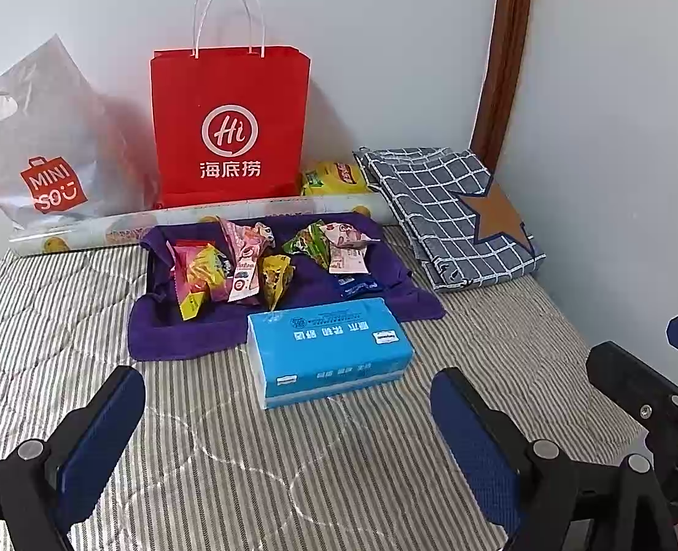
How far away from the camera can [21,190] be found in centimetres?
40.9

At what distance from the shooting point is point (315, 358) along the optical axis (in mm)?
349

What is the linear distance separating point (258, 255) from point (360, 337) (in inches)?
6.55

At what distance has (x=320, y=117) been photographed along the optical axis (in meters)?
0.674

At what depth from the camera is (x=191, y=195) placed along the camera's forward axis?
56.5 cm

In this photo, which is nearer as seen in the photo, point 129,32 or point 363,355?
point 363,355

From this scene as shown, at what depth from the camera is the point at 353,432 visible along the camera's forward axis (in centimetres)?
35.2

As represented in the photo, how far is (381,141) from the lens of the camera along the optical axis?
753 millimetres

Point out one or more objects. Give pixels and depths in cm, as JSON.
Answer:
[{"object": "purple cloth", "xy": [196, 332], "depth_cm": 37.6}, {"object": "striped mattress", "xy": [233, 485], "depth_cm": 29.0}]

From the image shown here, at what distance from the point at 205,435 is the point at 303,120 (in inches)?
17.80

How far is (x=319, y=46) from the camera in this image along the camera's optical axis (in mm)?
584

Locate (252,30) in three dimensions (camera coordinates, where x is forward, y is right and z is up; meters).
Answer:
(0.524, -0.133, 0.412)

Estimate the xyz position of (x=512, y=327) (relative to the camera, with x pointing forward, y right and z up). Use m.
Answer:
(0.513, 0.258, -0.077)

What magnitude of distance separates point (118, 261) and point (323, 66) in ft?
1.598

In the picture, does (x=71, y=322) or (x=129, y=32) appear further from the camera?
(x=129, y=32)

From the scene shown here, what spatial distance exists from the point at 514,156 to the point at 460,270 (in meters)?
0.403

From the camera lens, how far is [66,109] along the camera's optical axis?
363 millimetres
